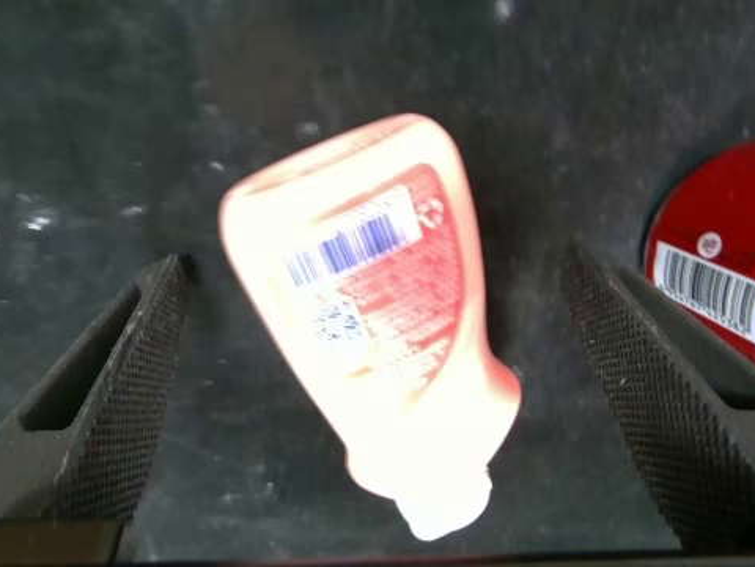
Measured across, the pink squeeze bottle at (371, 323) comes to 49 mm.
